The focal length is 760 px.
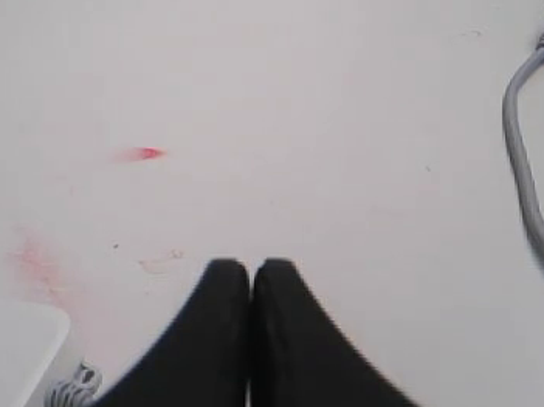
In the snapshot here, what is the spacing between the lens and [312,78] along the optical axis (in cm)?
53.7

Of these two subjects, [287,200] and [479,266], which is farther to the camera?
[287,200]

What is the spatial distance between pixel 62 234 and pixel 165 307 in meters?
0.089

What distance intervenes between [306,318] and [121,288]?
0.301 meters

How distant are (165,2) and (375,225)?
35.8 centimetres

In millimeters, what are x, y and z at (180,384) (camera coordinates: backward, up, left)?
(-80, -19, 9)

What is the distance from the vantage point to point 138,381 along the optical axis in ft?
0.264

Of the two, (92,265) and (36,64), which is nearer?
(92,265)

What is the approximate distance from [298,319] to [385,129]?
0.392 meters

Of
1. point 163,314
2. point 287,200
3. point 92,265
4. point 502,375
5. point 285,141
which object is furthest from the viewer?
point 285,141

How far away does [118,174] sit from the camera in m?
0.465

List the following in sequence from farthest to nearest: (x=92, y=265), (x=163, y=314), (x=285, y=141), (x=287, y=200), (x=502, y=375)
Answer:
(x=285, y=141) > (x=287, y=200) > (x=92, y=265) > (x=163, y=314) > (x=502, y=375)

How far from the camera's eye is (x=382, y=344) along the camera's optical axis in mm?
346

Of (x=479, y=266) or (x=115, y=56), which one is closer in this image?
(x=479, y=266)

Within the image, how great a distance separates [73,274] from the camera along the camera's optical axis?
39.7 cm

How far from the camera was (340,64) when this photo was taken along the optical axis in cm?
54.9

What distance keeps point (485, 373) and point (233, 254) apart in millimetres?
136

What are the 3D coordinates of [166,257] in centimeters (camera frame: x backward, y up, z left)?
(-40.1, -2.8, 5.5)

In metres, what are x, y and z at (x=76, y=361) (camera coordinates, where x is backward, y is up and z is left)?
(-0.333, -0.068, 0.084)

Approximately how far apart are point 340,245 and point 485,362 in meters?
0.095

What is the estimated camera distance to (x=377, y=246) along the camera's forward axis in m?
0.396

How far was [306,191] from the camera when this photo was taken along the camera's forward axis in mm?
436

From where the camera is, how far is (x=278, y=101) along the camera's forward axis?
0.517 metres
